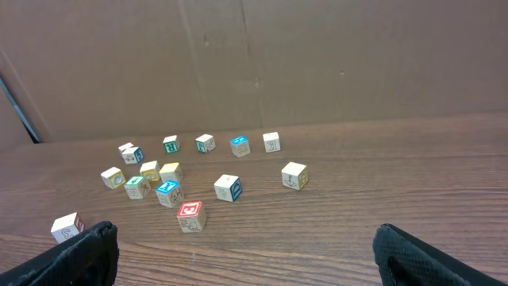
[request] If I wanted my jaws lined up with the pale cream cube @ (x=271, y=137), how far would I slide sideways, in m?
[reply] 0.036 m to the right
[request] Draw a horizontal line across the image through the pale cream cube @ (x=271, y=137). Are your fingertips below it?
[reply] Yes
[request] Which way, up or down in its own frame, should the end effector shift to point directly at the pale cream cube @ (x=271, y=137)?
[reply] Down
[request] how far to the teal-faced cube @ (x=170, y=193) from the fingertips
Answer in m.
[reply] About 0.345 m
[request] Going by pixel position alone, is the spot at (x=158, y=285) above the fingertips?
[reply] No
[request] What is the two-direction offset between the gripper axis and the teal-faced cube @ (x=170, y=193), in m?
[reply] 0.132 m to the left / 0.174 m down
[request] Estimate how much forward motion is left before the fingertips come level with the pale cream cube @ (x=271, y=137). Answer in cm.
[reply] About 40.2 cm
